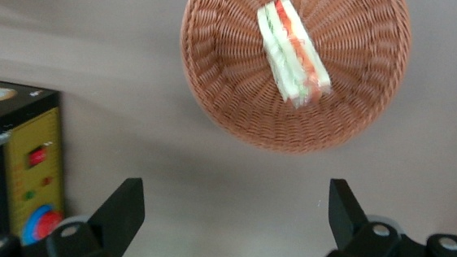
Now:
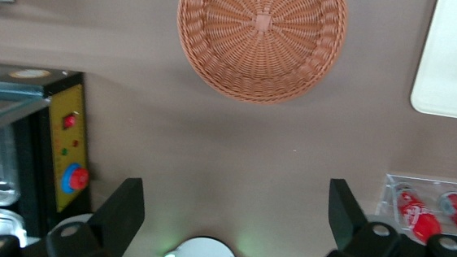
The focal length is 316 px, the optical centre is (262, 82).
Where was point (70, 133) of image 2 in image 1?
[38, 171]
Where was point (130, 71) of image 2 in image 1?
[119, 95]
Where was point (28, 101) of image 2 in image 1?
out of view
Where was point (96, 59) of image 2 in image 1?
[77, 77]
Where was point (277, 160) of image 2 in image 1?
[296, 214]
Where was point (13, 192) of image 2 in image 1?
out of view
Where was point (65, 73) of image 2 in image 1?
[36, 94]
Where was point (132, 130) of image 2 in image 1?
[119, 165]
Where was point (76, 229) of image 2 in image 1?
on the gripper
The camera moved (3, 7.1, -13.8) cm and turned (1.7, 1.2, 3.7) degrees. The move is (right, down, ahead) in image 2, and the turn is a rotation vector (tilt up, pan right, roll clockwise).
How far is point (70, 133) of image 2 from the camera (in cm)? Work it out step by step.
In image 1: (38, 171)
Lens distortion: small
With the camera's turn undone = (38, 171) rotated by (-1.7, -1.2, -3.7) degrees = (32, 198)
Disparity in y = 198 - 133 = 65 px
Pixels from centre = 198 - 82 = 116 px
Depth = (focal length × move down - pixels from centre × move ahead) / disparity = (316 × 7.1 - 116 × (-13.8)) / 65 = (2243.6 - (-1600.8)) / 65 = 3844.4 / 65 = 59.1 cm
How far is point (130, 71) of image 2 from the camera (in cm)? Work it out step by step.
In image 1: (119, 95)
Lens distortion: small
With the camera's turn undone = (119, 95) rotated by (-1.7, -1.2, -3.7) degrees = (112, 114)
Disparity in y = 114 - 71 = 43 px
Pixels from centre = 114 - 82 = 32 px
Depth = (focal length × move down - pixels from centre × move ahead) / disparity = (316 × 7.1 - 32 × (-13.8)) / 43 = (2243.6 - (-441.6)) / 43 = 2685.2 / 43 = 62.4 cm
